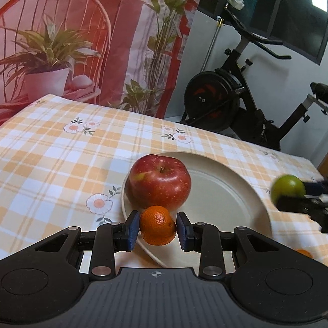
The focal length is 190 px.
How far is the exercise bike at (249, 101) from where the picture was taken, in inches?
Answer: about 44.6 inches
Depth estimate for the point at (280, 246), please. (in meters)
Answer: about 0.068 meters
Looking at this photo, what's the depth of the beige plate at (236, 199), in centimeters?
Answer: about 26.6 centimeters
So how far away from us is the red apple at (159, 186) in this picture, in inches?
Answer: about 7.0 inches
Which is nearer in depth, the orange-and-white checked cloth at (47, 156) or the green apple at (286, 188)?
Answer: the green apple
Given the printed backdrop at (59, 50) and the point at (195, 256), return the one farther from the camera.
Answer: the printed backdrop at (59, 50)
